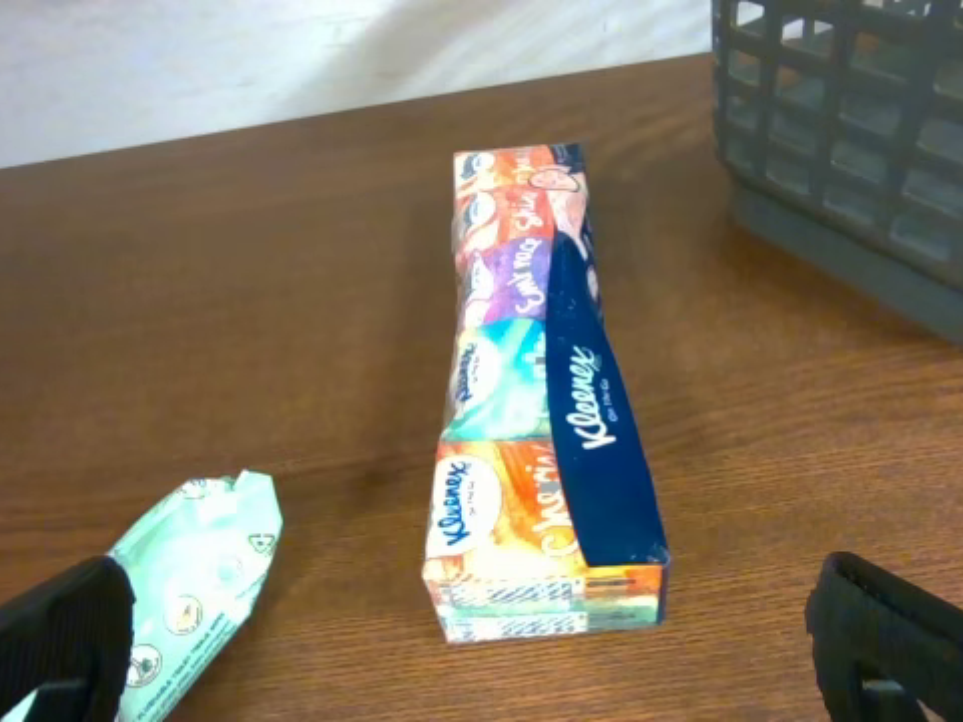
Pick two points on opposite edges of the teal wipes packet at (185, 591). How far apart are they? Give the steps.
True size: about 5.3 cm
Endpoints: (120, 537), (234, 633)
Size in pixels = sqrt((234 - 120)^2 + (633 - 537)^2) = 149 px
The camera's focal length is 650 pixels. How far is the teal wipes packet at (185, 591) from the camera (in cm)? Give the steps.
Depth = focal length * true size / size in pixels = 650 * 5.3 / 149 = 23.1 cm
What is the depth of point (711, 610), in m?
0.23
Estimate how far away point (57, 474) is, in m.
0.31
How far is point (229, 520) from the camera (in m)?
0.23
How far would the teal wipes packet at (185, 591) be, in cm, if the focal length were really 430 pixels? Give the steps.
Depth = focal length * true size / size in pixels = 430 * 5.3 / 149 = 15.3 cm
